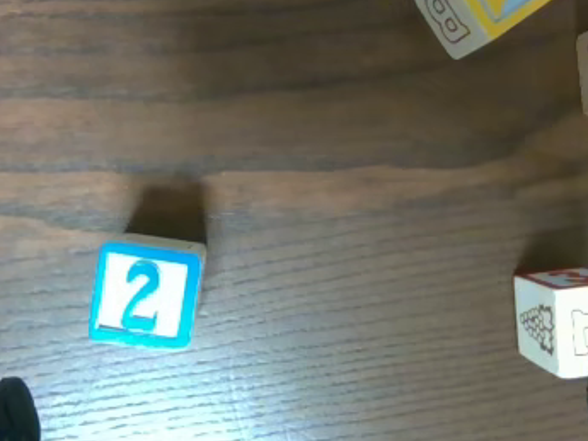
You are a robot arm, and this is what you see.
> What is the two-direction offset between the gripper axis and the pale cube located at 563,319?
right: 85 millimetres, down: 35 millimetres
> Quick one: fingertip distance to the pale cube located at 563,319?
120 millimetres
